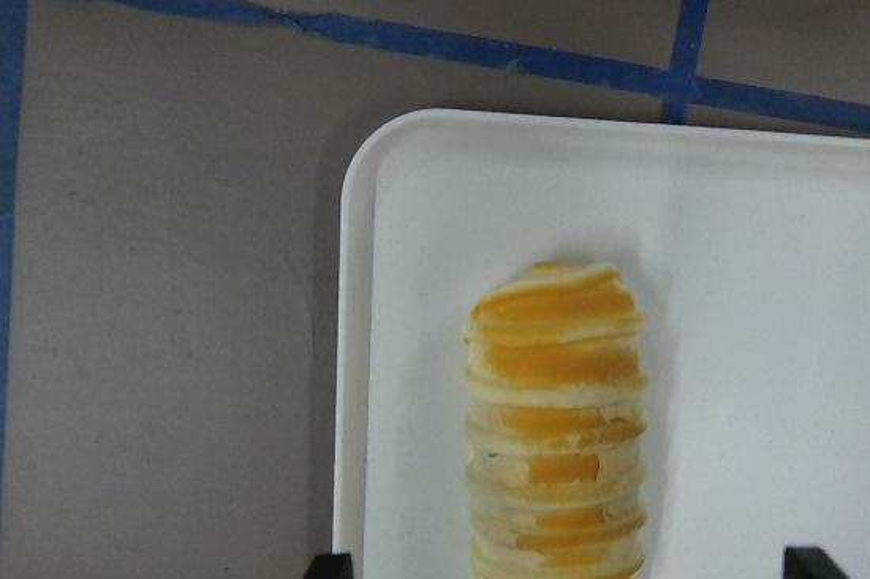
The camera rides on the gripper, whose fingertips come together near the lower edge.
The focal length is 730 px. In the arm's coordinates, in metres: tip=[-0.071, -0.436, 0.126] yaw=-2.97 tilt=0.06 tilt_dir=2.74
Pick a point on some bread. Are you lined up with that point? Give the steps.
Bread: at (557, 378)
Going straight down, the gripper lands at: (532, 443)
Error right in the picture ≈ 0.009 m
Error up in the picture ≈ 0.022 m
Picture right, in the arm's axes = (cos(yaw), sin(yaw)) = (cos(-2.97), sin(-2.97)) = (-0.985, -0.171)
Picture up, in the arm's axes = (-sin(yaw), cos(yaw)) = (0.171, -0.985)
Move = error right * picture right + error up * picture up = 0.009 * (-0.985, -0.171) + 0.022 * (0.171, -0.985) = (-0.005, -0.023) m
Target = tip + move = (-0.071, -0.436) + (-0.005, -0.023) = (-0.076, -0.459) m
Length of the move = sqrt((-0.005)^2 + (-0.023)^2) = 0.024 m
Lined up (within 0.02 m)? 0.024 >= 0.02, so no
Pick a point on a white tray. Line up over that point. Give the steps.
White tray: at (820, 280)
Going straight down, the gripper lands at: (532, 443)
Error right in the picture ≈ 0.117 m
Error up in the picture ≈ 0.050 m
Picture right, in the arm's axes = (cos(yaw), sin(yaw)) = (cos(-2.97), sin(-2.97)) = (-0.985, -0.171)
Picture up, in the arm's axes = (-sin(yaw), cos(yaw)) = (0.171, -0.985)
Move = error right * picture right + error up * picture up = 0.117 * (-0.985, -0.171) + 0.050 * (0.171, -0.985) = (-0.107, -0.069) m
Target = tip + move = (-0.071, -0.436) + (-0.107, -0.069) = (-0.178, -0.505) m
Length of the move = sqrt((-0.107)^2 + (-0.069)^2) = 0.127 m
Lined up already (within 0.02 m)? 0.127 >= 0.02, so no
